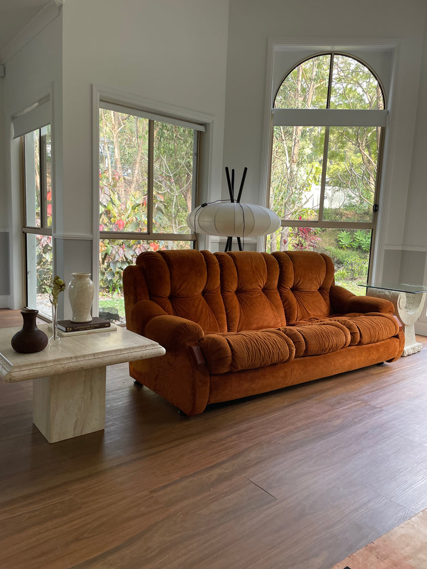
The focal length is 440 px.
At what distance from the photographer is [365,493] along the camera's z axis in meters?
1.88

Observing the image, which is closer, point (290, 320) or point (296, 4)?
point (290, 320)

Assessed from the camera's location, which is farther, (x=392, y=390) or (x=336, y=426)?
(x=392, y=390)

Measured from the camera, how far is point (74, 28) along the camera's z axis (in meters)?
3.80

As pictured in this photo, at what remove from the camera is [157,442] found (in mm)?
2236

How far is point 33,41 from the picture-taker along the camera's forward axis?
432 cm

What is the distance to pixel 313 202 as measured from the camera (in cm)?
521

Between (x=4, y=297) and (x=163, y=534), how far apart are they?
457cm

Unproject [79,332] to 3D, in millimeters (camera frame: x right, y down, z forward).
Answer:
(-724, 257, 2350)

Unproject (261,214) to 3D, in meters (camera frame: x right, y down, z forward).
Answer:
(0.38, -0.56, 3.46)

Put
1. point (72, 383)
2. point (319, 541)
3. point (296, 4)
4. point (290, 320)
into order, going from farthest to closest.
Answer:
point (296, 4)
point (290, 320)
point (72, 383)
point (319, 541)

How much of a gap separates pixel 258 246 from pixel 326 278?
1.39 metres

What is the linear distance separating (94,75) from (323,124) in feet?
8.47

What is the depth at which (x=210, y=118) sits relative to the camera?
5.00 m

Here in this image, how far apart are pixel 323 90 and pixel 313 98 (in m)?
0.14

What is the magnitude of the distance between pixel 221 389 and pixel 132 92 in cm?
314

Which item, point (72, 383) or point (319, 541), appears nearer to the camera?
point (319, 541)

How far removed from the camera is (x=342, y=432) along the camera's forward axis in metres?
2.43

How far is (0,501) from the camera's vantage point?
1714 mm

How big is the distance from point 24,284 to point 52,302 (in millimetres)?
3462

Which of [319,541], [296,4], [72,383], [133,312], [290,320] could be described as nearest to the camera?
[319,541]

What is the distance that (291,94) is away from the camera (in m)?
5.15

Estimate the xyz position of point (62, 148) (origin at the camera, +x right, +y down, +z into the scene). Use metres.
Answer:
(-1.35, -1.21, 3.88)
